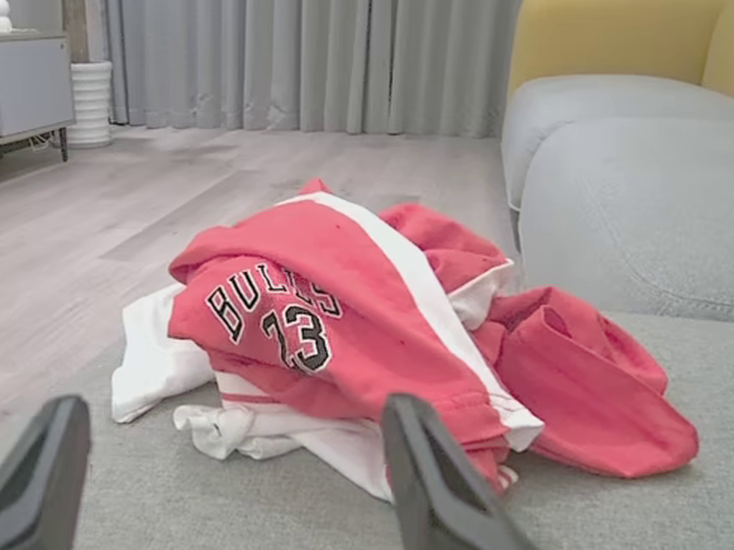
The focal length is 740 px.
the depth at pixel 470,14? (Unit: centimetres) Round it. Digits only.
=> 367
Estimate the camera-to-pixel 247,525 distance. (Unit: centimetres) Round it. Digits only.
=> 27
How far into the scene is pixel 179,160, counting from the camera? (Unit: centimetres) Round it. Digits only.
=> 302
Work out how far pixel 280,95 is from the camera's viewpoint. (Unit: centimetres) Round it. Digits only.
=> 386
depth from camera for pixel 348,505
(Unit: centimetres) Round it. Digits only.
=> 28
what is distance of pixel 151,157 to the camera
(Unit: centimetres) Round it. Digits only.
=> 307
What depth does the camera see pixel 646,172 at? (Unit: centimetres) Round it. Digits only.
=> 106
